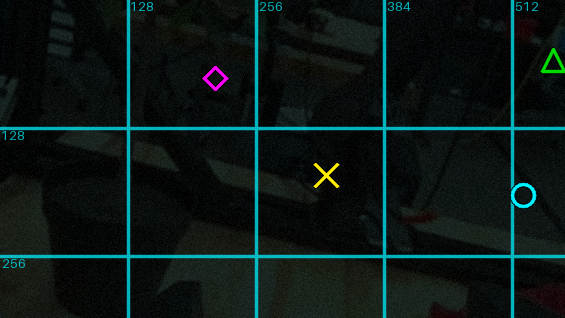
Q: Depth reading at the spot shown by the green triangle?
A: 4.43 m
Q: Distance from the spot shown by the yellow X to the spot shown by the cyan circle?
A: 3.19 m
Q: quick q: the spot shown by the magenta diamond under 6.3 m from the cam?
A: yes
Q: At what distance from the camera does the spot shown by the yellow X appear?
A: 0.73 m
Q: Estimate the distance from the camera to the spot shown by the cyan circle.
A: 3.66 m
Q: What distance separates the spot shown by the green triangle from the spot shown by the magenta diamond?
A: 2.37 m
